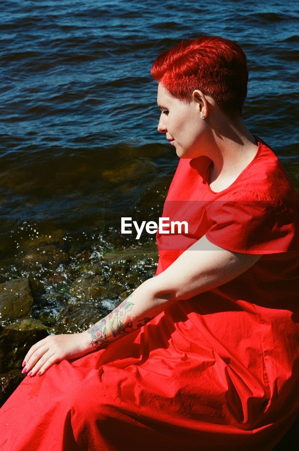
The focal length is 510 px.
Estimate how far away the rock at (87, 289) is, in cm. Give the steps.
Edge pixels: (69, 289), (106, 289)
True size ≈ 35.1 cm
Apparent size = 106 − 69 = 37 px
Depth = focal length × true size ÷ apparent size = 510 × 35.1 ÷ 37 = 483.8 cm
